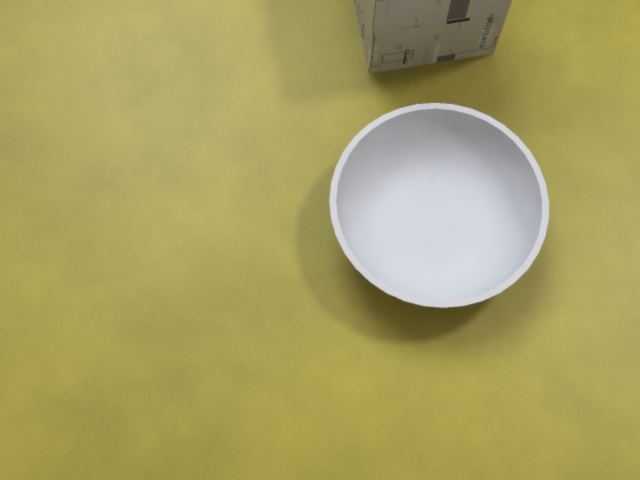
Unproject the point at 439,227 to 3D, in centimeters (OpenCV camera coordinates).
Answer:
(5.7, -0.6, 42.7)

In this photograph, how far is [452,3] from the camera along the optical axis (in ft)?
1.344

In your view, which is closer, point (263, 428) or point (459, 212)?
point (263, 428)

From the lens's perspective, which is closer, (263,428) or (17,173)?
(263,428)

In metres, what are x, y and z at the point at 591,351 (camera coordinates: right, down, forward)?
(0.124, 0.051, 0.412)

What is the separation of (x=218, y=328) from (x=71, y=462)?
8.7 centimetres

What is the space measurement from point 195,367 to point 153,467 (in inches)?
1.86

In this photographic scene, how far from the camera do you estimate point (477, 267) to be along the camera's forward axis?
1.371ft

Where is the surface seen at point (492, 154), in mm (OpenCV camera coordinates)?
(82, -41, 427)

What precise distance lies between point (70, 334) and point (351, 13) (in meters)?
0.216

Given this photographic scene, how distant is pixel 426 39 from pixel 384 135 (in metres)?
0.053

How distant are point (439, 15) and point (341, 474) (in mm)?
214

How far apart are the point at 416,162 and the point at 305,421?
13.5 centimetres

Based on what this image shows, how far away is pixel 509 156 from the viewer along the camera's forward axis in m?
0.421

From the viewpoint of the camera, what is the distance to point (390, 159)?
0.433 meters

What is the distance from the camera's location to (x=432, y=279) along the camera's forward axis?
1.367 feet

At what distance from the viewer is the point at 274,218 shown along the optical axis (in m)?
0.433

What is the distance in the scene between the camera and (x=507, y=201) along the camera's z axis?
1.394ft

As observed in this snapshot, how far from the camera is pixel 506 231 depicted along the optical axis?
0.421 m

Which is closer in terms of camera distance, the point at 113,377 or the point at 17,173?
the point at 113,377

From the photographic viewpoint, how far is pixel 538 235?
400 millimetres
